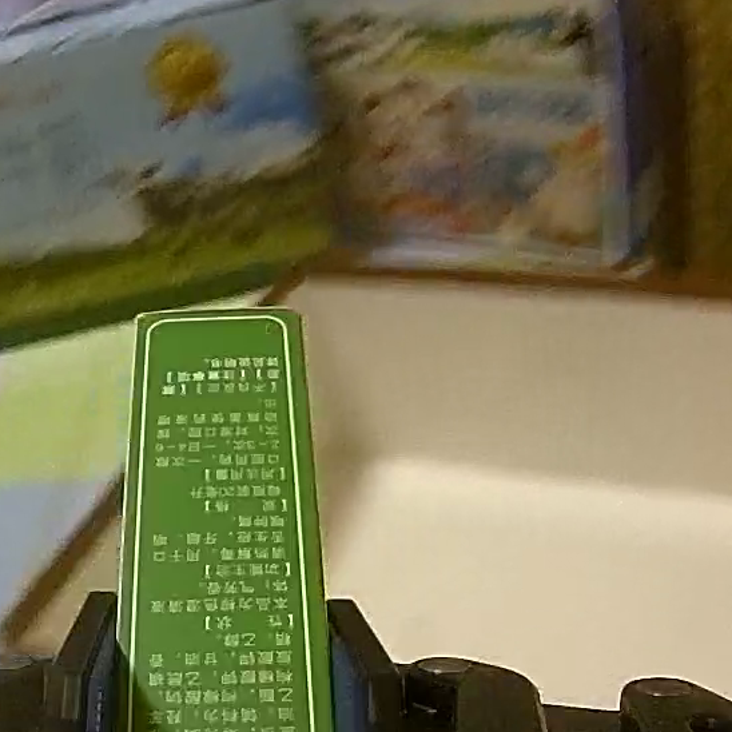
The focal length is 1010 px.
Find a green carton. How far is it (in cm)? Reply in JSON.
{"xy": [231, 608], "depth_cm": 12.5}
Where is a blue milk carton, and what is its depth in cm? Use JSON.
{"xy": [458, 47], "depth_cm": 59.2}
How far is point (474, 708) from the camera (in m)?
0.09
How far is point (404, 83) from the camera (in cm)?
62.8
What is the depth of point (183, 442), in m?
0.14
